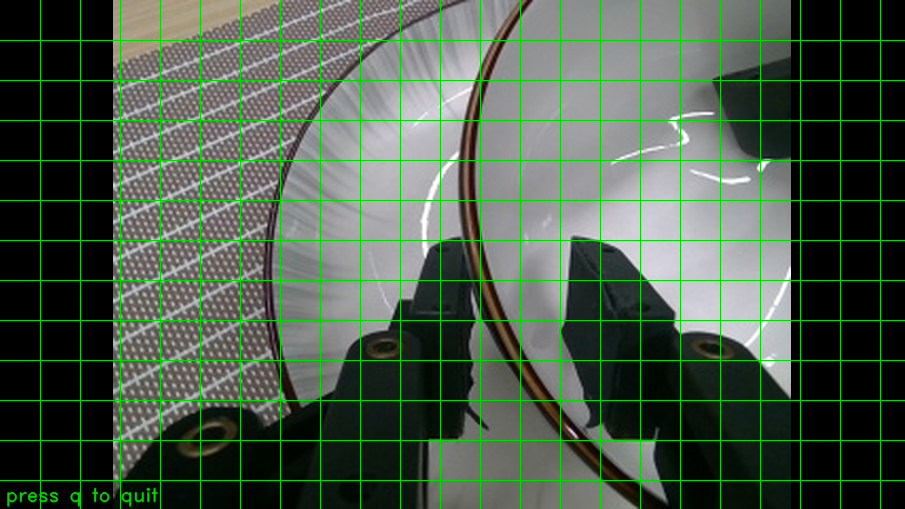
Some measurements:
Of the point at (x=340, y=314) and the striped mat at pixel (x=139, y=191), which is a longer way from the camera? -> striped mat at pixel (x=139, y=191)
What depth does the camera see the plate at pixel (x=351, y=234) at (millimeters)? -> 135
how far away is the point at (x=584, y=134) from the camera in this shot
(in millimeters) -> 111
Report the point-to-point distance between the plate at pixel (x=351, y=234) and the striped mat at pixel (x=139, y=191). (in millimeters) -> 78
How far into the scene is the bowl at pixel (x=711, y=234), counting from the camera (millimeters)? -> 123
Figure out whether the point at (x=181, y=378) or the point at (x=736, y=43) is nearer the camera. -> point at (x=736, y=43)
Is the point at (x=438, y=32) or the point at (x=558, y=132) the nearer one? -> point at (x=558, y=132)
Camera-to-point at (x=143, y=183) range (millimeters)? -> 157
